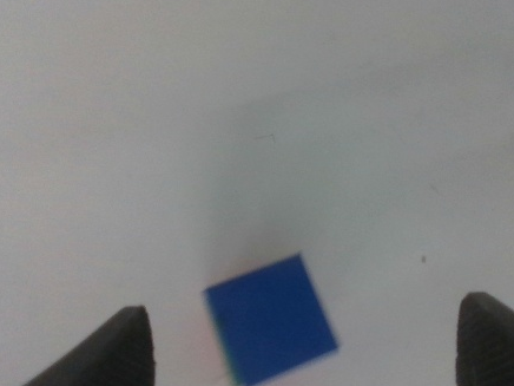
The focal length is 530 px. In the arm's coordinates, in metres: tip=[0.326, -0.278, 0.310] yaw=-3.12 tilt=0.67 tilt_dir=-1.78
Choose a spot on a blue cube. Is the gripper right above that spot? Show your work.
Blue cube: at (270, 319)
Going straight down, the gripper lands at: (255, 356)
Gap right in the picture ≈ 0.007 m
Gap up in the picture ≈ 0.018 m
Picture right, in the arm's axes = (cos(yaw), sin(yaw)) = (cos(-3.12), sin(-3.12)) = (-1.000, -0.022)
Picture up, in the arm's axes = (-sin(yaw), cos(yaw)) = (0.022, -1.000)
Move = gap right × picture right + gap up × picture up = 0.007 × (-1.000, -0.022) + 0.018 × (0.022, -1.000) = (-0.007, -0.018) m
Target = tip + move = (0.326, -0.278) + (-0.007, -0.018) = (0.319, -0.296) m
Distance to move = √((-0.007)² + (-0.018)²) = 0.019 m
Lined up (within 0.02 m)? 0.019 < 0.02, so yes
